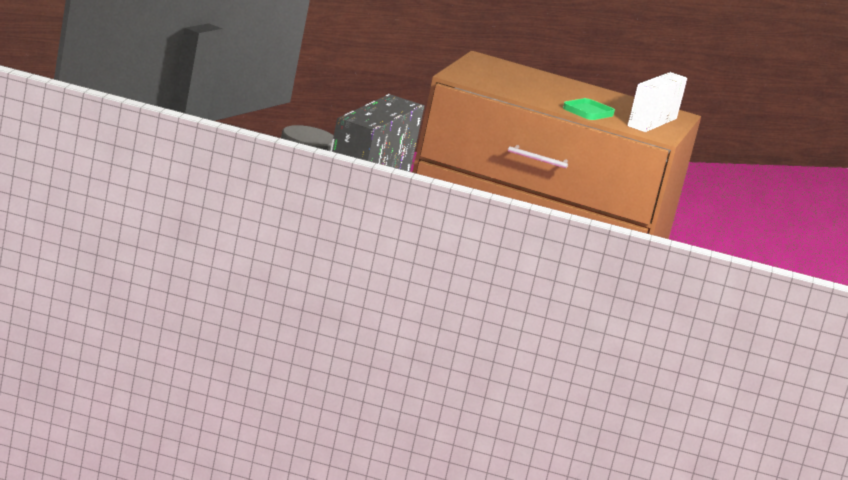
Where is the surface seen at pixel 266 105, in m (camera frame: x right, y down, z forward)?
(-0.236, -0.202, 3.070)

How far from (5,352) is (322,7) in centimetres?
371.0

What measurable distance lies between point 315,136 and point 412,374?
0.63 m

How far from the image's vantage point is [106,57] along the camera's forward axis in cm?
269.0

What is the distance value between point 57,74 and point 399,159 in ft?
1.77

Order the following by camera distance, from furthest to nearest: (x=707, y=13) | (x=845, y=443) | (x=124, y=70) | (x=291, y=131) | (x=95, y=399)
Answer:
(x=707, y=13), (x=291, y=131), (x=124, y=70), (x=95, y=399), (x=845, y=443)

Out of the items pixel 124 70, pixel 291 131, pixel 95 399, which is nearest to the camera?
pixel 95 399

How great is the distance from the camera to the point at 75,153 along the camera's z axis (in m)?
2.46

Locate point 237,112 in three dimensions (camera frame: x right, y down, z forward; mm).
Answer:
(-274, -188, 3008)

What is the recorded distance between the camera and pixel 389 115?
2870 millimetres

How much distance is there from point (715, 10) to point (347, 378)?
15.055 feet

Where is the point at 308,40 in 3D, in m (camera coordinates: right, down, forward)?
(-0.350, -0.604, 6.190)

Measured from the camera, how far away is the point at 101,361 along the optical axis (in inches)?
99.95

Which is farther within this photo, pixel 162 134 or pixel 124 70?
pixel 124 70

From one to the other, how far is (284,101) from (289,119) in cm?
317.2

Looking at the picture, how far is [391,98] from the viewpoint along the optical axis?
9.678 feet

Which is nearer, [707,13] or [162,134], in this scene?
[162,134]

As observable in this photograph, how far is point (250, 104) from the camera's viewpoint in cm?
303.1

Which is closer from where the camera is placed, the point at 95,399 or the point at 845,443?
the point at 845,443

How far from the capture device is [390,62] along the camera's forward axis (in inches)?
250.10

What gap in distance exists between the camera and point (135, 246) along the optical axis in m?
2.48

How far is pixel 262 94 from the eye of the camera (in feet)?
10.00

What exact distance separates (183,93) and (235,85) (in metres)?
0.15
